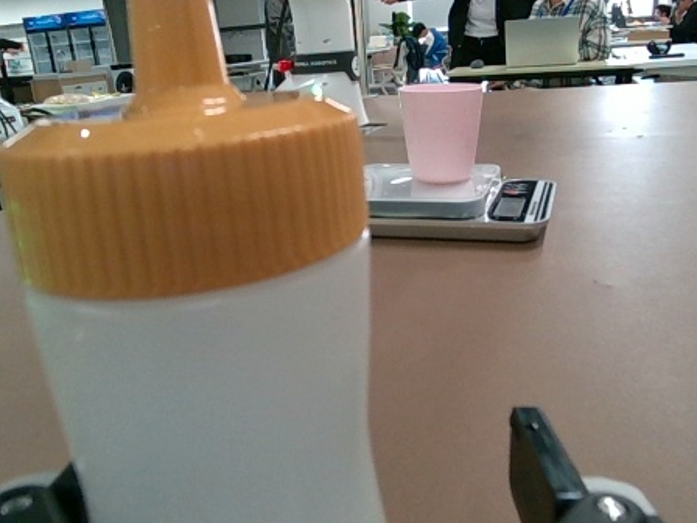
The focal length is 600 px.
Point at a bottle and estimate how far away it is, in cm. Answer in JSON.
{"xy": [190, 234], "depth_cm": 8.0}
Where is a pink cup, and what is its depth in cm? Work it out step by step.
Location: (442, 114)
Opposite edges: (441, 84), (441, 182)
Size in pixels = 182 − 84 = 98 px
Physical size ≈ 8.7 cm
Distance = focal length × physical size / size in pixels = 600 × 8.7 / 98 = 53.3 cm
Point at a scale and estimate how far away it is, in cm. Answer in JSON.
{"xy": [487, 207], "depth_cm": 52.0}
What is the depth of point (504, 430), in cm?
26.2
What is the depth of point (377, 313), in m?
0.382
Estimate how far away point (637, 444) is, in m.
0.247
